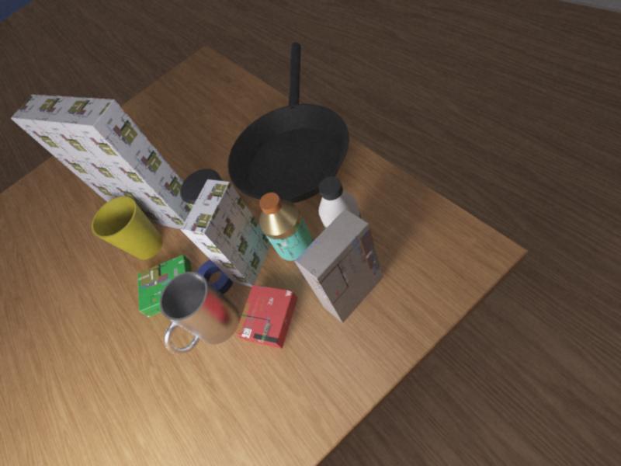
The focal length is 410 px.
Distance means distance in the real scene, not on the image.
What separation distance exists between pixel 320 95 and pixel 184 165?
1.320 metres

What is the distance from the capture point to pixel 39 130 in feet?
2.052

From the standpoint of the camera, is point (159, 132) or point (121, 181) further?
point (159, 132)

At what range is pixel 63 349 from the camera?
2.351ft

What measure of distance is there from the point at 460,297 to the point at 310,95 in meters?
1.692

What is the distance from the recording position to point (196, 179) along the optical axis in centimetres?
69.2

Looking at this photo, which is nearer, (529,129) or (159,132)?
(159,132)

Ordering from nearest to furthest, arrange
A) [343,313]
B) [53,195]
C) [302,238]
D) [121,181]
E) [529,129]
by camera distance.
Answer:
1. [343,313]
2. [302,238]
3. [121,181]
4. [53,195]
5. [529,129]

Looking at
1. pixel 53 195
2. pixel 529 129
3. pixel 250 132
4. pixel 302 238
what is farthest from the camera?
pixel 529 129

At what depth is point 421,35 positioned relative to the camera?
6.833 feet

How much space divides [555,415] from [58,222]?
1.341 meters

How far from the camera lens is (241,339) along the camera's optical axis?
0.632m

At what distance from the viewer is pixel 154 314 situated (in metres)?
0.703

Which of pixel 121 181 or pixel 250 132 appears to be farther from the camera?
pixel 250 132

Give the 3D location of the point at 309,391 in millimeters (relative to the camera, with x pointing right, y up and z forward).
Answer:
(-2, -222, 568)

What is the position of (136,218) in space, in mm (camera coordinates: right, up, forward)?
(-300, 25, 700)

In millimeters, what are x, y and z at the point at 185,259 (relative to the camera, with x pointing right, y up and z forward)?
(-222, -48, 725)

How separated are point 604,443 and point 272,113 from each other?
1.161m

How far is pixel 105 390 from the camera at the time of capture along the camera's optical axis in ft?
2.144

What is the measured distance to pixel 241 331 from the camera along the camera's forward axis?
0.613m

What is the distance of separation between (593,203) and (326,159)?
1107 millimetres

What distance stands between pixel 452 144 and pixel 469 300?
1.236 m

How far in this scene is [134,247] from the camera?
729 millimetres
